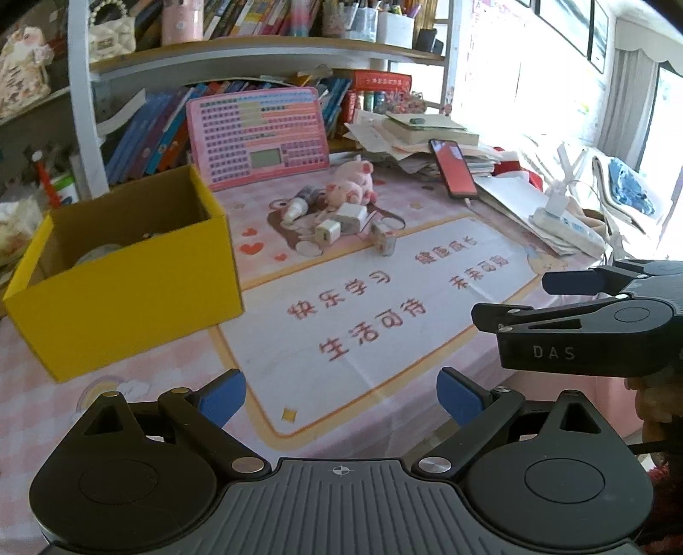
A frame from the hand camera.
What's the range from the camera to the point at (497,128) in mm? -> 1297
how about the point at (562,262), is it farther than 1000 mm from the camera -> no
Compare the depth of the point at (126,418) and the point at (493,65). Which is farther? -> point at (493,65)
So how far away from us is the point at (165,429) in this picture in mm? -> 81
